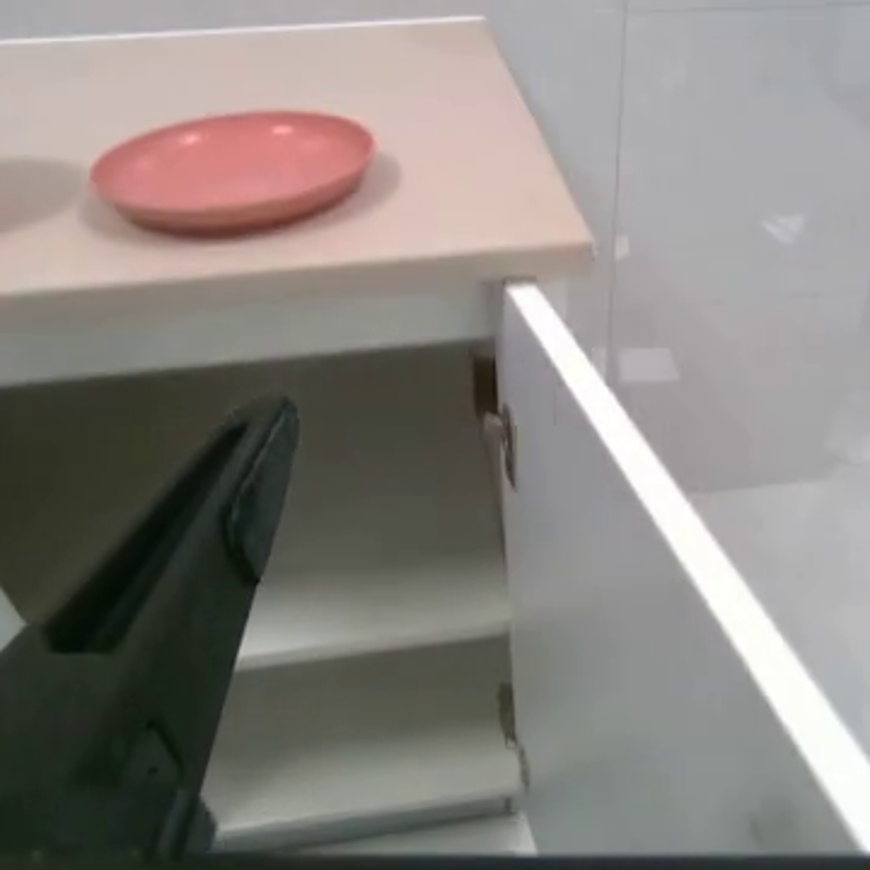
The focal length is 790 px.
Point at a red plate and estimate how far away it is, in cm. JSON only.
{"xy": [228, 172], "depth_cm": 49.6}
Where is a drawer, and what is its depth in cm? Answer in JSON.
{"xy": [627, 656], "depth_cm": 36.2}
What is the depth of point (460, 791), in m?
0.81
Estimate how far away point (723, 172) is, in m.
1.02
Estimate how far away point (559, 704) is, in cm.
53.5
